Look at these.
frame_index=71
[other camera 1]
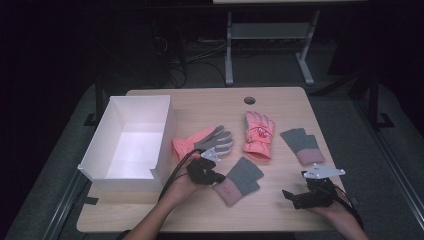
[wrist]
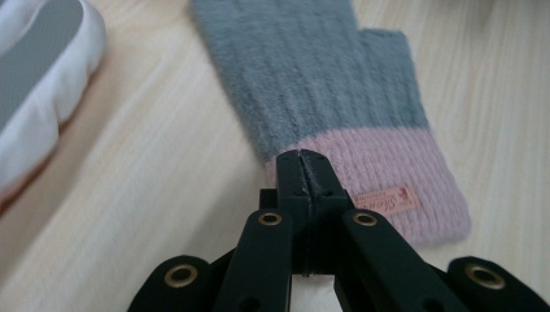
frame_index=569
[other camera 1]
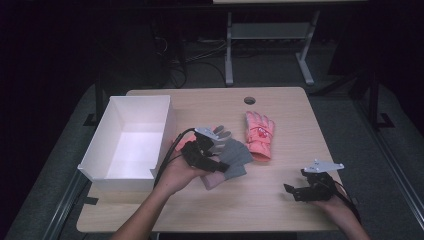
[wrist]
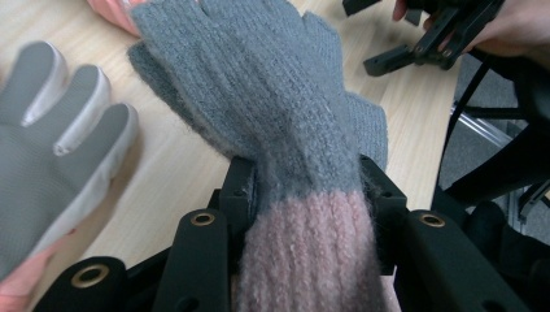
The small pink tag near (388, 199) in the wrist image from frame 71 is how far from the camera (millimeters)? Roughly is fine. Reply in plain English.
Approximately 109 millimetres.
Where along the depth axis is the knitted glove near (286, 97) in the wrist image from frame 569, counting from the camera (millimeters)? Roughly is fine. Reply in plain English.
Around 85 millimetres.
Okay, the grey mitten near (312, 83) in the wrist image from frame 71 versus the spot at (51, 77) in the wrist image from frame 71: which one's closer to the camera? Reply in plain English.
The spot at (51, 77) in the wrist image from frame 71 is closest.
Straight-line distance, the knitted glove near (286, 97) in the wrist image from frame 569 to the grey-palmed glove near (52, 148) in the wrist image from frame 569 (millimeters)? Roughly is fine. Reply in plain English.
It comes to 161 millimetres.
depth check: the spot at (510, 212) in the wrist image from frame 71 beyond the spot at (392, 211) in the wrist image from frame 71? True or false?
True
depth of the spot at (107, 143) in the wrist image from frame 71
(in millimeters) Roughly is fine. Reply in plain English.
Maybe 119 millimetres.
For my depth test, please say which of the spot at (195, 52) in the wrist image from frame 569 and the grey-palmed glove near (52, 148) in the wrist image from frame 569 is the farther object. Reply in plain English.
It's the grey-palmed glove near (52, 148) in the wrist image from frame 569.
